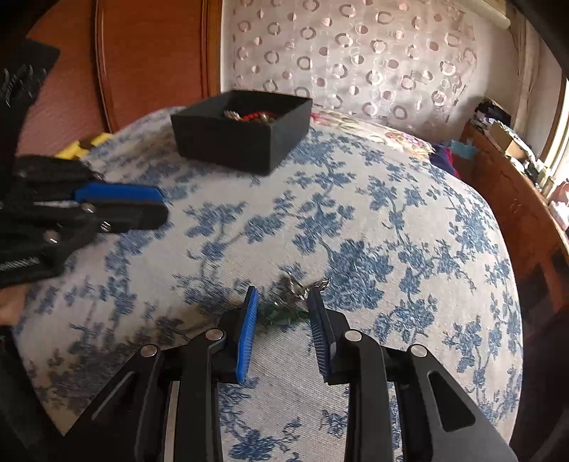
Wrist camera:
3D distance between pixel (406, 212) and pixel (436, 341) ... 5.1 inches
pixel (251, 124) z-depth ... 6.8 inches
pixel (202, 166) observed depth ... 8.7 inches
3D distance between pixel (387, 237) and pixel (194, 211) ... 6.5 inches
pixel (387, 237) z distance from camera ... 6.7 inches
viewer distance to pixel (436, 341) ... 4.5 inches
